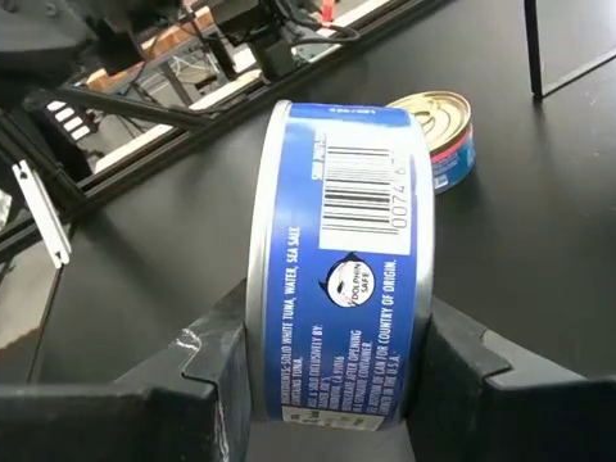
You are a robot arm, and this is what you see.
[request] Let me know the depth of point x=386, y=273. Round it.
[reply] 8 centimeters
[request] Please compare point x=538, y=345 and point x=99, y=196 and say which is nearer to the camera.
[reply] point x=538, y=345
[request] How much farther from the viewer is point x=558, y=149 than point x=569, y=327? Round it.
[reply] 9 centimeters
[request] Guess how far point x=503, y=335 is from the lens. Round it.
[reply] 23 centimeters
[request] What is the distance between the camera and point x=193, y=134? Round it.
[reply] 58 centimeters
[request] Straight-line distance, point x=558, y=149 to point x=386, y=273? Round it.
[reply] 29 centimeters
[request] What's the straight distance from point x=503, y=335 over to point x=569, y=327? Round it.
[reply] 3 centimeters
